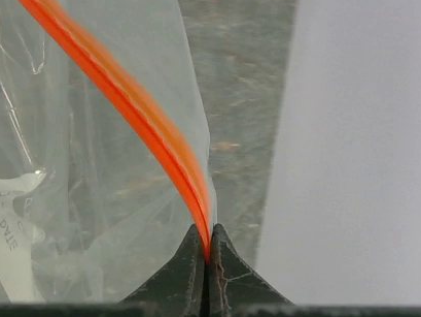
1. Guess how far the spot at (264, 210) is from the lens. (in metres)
0.560 m
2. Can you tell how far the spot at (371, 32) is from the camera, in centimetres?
53.5 cm
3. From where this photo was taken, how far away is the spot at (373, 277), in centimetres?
49.1 cm
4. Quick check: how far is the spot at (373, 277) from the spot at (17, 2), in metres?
0.472 m
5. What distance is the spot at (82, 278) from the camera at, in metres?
0.352 m
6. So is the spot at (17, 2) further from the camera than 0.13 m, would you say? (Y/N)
Y
